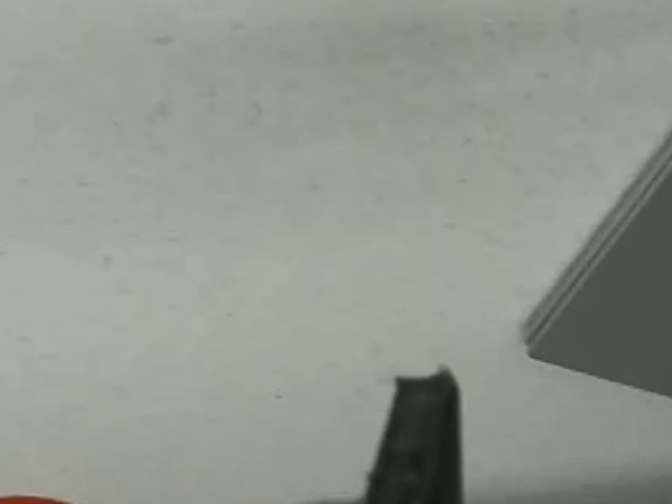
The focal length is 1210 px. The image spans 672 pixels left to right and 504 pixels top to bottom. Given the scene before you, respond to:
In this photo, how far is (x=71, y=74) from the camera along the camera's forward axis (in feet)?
1.502

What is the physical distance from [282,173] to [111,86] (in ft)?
0.238

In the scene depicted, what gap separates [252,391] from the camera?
1.905 feet

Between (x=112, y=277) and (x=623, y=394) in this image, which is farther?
(x=623, y=394)

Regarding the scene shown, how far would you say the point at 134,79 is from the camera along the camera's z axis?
46.0cm

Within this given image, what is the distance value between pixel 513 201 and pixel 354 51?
9.8 centimetres

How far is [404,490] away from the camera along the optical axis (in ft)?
0.424

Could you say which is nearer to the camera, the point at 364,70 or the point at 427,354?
the point at 364,70

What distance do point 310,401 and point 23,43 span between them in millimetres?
221

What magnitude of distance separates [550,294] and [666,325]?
5.5cm

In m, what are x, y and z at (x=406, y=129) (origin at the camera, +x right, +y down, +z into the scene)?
(0.028, -0.048, 0.474)

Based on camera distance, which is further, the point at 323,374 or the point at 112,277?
the point at 323,374

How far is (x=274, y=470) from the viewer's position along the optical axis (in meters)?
0.623

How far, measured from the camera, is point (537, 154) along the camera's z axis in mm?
482

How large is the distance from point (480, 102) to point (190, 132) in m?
0.111

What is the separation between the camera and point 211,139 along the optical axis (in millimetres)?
478

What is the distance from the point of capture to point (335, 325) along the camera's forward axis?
55.1cm

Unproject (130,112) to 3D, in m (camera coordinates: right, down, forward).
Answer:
(-0.074, -0.051, 0.469)

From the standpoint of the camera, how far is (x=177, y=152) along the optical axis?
48.3 centimetres

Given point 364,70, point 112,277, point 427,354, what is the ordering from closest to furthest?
point 364,70 → point 112,277 → point 427,354

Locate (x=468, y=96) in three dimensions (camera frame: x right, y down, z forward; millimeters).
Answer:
(51, -60, 463)

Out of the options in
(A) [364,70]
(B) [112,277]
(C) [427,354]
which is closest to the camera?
(A) [364,70]
